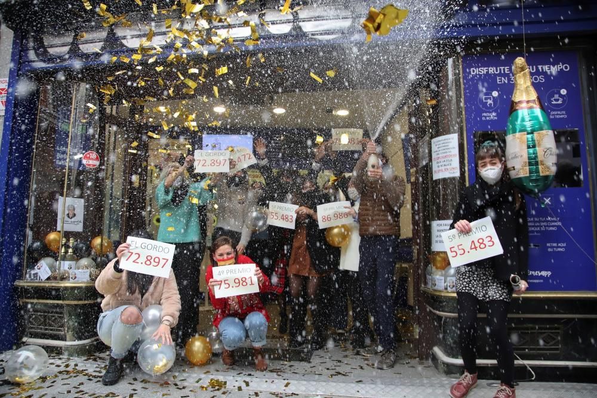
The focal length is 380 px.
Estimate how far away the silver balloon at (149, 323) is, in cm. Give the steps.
Endpoints: (152, 304), (149, 338)
Actual size: about 31.1 cm
Size in pixels = sqrt((152 - 149)^2 + (338 - 304)^2) = 34 px
Depth = focal length * actual size / size in pixels = 380 * 31.1 / 34 = 347.6 cm
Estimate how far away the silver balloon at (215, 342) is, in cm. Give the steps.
Endpoints: (211, 329), (220, 353)
Actual size: about 26.7 cm
Size in pixels = sqrt((220 - 211)^2 + (353 - 329)^2) = 26 px
Depth = focal length * actual size / size in pixels = 380 * 26.7 / 26 = 390.2 cm
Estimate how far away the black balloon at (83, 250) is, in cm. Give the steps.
Endpoints: (73, 250), (90, 250)
Actual size: about 21.5 cm
Size in pixels = 90 - 73 = 17 px
Depth = focal length * actual size / size in pixels = 380 * 21.5 / 17 = 480.6 cm
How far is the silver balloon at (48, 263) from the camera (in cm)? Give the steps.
Endpoints: (38, 261), (55, 271)
Actual size: about 23.8 cm
Size in pixels = sqrt((55 - 38)^2 + (271 - 261)^2) = 20 px
Depth = focal length * actual size / size in pixels = 380 * 23.8 / 20 = 452.2 cm
